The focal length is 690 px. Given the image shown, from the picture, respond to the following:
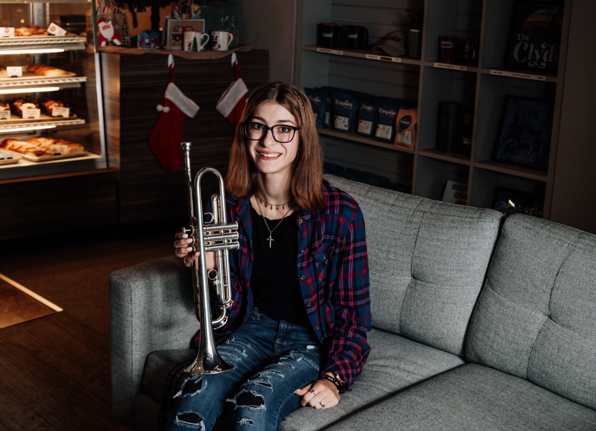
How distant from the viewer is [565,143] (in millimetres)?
3248

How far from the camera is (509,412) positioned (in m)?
1.80

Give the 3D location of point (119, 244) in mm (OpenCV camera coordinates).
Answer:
(-1189, 189, 4609)

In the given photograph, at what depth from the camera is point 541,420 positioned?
1771 mm

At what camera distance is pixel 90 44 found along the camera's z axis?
170 inches

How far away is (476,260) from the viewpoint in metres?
2.08

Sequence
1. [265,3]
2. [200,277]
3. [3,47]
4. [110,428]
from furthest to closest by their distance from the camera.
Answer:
[265,3] → [3,47] → [110,428] → [200,277]

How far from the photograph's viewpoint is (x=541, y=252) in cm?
193

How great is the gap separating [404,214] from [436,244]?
5.9 inches

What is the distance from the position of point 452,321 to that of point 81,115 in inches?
125

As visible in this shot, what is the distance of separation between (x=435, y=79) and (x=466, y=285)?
2.16 meters

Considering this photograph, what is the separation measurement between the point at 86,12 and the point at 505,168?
8.76 ft

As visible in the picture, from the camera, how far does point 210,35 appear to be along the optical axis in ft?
15.8

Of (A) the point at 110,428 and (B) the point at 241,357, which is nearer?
(B) the point at 241,357

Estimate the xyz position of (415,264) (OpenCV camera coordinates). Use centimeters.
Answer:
(37, 15, 216)

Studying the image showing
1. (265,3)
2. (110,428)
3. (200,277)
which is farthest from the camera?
(265,3)

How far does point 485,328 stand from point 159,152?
3022mm

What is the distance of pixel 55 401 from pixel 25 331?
73 cm

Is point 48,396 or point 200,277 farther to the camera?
point 48,396

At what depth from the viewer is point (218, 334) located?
209 centimetres

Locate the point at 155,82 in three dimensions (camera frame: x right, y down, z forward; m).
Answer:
(-0.92, -0.85, 4.46)

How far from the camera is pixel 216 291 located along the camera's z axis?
188cm
